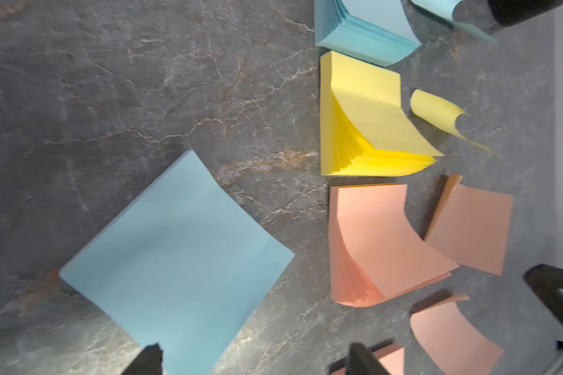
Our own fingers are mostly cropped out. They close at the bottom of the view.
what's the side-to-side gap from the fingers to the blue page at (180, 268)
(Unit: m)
0.032 left
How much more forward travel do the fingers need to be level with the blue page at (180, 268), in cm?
4.2
